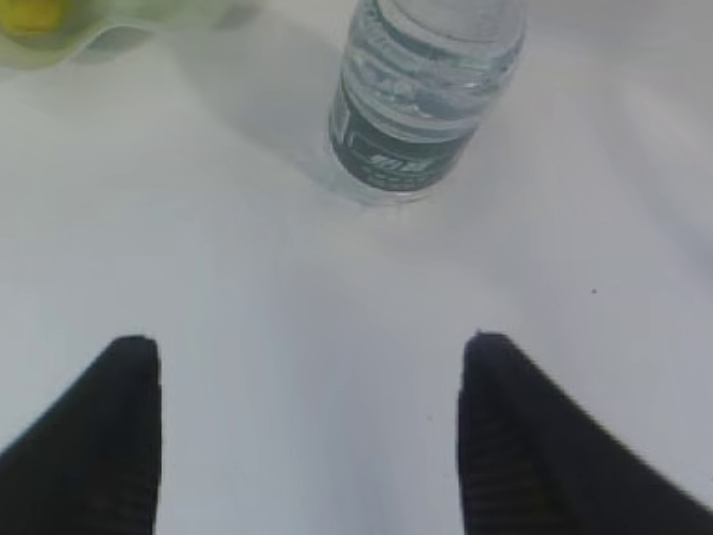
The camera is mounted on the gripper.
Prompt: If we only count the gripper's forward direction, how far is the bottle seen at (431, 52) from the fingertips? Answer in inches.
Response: 7.1

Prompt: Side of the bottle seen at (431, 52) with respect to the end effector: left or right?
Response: right

